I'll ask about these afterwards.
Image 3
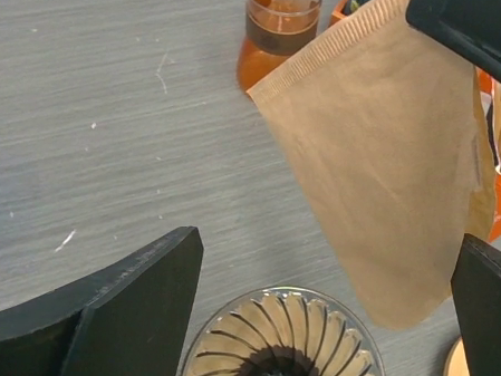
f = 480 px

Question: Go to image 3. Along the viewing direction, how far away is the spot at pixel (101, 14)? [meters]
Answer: 0.588 meters

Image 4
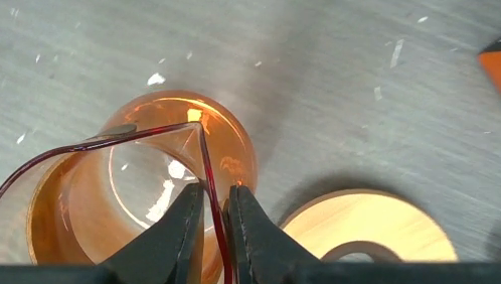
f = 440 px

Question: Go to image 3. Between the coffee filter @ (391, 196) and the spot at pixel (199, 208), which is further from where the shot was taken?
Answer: The spot at pixel (199, 208)

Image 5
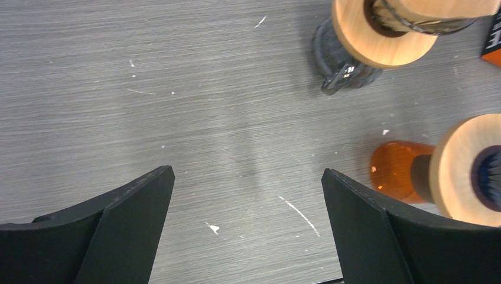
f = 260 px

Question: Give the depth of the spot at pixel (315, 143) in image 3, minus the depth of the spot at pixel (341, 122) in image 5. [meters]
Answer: -0.201 meters

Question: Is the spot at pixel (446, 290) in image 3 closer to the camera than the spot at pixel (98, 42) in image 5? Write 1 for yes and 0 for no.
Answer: 1

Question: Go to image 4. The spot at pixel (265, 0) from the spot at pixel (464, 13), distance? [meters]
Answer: 0.120 meters

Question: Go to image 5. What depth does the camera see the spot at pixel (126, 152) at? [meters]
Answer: 0.332 meters

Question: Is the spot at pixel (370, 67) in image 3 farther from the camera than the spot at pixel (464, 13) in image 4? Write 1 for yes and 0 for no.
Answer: 0

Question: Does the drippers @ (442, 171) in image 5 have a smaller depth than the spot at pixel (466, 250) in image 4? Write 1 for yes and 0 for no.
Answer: 1

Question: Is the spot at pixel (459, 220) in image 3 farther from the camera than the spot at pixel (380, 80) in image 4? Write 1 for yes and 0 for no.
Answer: 0

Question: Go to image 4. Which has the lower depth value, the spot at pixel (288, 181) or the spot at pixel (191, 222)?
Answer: The spot at pixel (191, 222)

